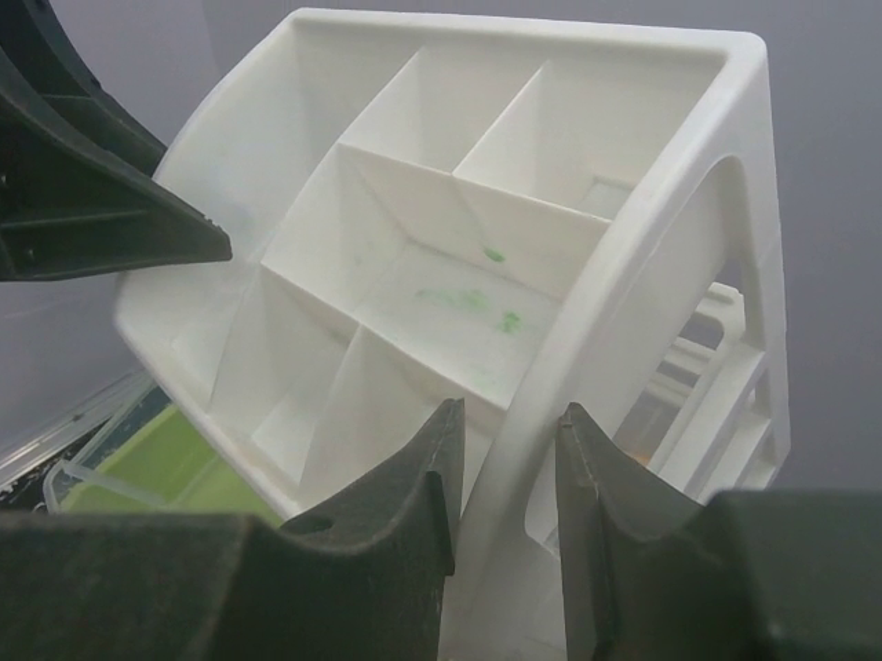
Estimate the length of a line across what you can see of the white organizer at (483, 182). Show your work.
True size: about 29.0 cm
Edges: (118, 322), (783, 350)
Size in the image = sqrt((783 - 118)^2 + (350 - 322)^2) = 666 px
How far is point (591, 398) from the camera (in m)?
0.153
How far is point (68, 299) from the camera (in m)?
0.800
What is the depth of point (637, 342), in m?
0.168
